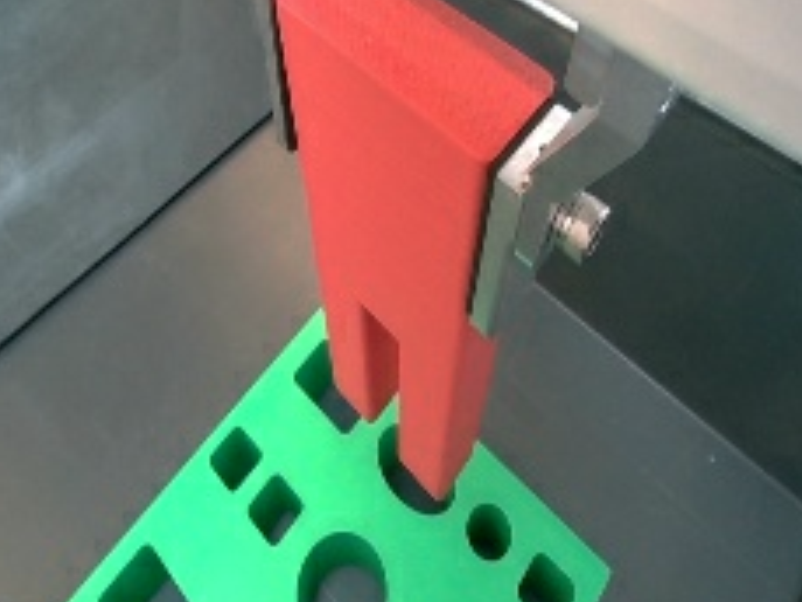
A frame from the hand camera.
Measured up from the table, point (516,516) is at 5 centimetres.
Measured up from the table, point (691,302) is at 7 centimetres.
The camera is 37 centimetres above the table.
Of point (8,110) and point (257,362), point (8,110) is higher.
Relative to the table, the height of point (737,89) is 33 centimetres.
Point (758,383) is 5 centimetres above the table.
